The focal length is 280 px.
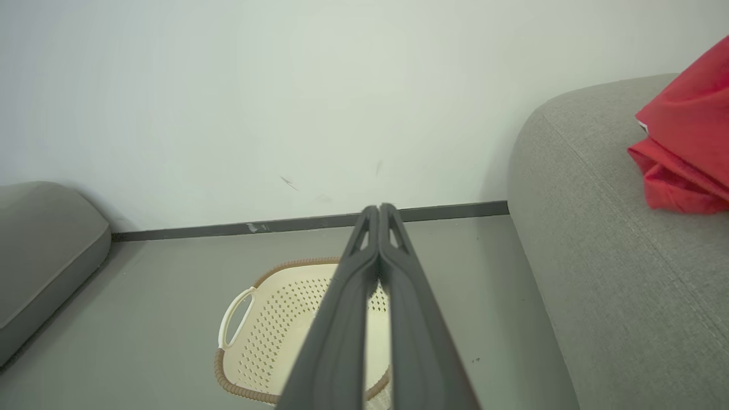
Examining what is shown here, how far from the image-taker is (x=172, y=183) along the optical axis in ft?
2.733

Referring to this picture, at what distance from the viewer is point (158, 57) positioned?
1.935ft

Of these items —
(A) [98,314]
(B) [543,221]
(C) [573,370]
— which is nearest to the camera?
(C) [573,370]

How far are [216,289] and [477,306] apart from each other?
0.661 m

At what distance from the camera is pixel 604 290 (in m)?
0.258

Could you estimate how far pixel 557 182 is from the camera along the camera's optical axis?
0.352 metres

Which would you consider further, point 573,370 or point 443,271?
point 443,271

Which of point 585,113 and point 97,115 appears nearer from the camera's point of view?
point 585,113

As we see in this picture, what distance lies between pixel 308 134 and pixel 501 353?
58.3 cm

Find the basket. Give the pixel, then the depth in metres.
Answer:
(274, 307), 0.563 metres

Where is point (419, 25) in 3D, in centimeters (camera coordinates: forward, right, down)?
(47.8, 9.1, -30.2)

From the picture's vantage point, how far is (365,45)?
1.681 ft

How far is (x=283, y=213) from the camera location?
843 mm

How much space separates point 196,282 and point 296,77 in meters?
0.634

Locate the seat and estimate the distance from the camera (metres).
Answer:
(597, 267), 0.268 metres

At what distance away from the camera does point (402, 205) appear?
2.464 feet

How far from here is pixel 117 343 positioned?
0.681 m

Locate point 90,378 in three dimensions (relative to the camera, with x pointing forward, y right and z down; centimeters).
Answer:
(61.4, -64.4, 41.3)

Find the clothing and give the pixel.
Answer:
[689,137]

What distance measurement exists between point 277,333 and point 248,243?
1.309ft
